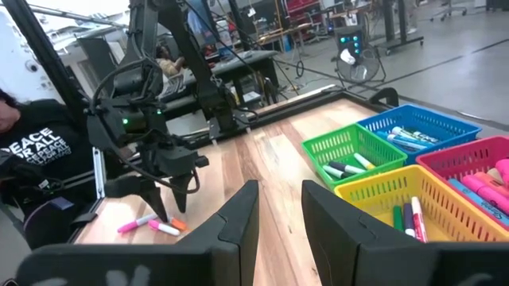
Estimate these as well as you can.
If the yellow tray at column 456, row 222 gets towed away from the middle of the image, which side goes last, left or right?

left

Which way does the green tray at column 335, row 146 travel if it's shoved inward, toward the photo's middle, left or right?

left

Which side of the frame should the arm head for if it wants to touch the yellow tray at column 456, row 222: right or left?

right

